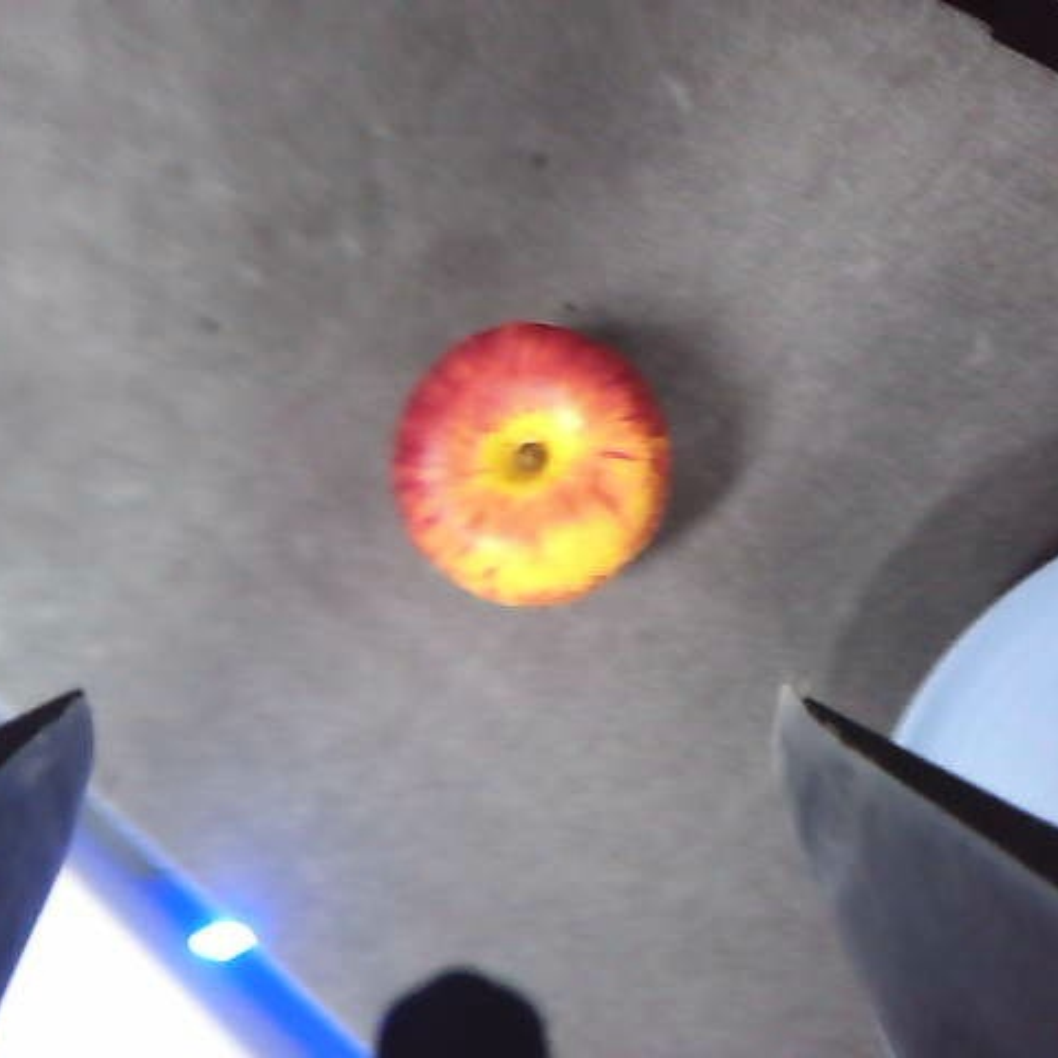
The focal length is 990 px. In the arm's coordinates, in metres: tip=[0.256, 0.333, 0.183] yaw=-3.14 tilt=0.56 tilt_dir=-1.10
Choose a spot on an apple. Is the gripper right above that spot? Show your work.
Apple: at (530, 474)
Spot straight below the gripper: (594, 681)
Offset right in the picture: about -0.007 m
Offset up in the picture: about 0.051 m
Picture right, in the arm's axes = (cos(yaw), sin(yaw)) = (cos(-3.14), sin(-3.14)) = (-1.000, -0.002)
Picture up, in the arm's axes = (-sin(yaw), cos(yaw)) = (0.002, -1.000)
Move = offset right * picture right + offset up * picture up = -0.007 * (-1.000, -0.002) + 0.051 * (0.002, -1.000) = (0.007, -0.051) m
Target = tip + move = (0.256, 0.333) + (0.007, -0.051) = (0.263, 0.282) m
Length of the move = sqrt(0.007^2 + (-0.051)^2) = 0.051 m
Lined up (within 0.02 m)? 0.051 >= 0.02, so no
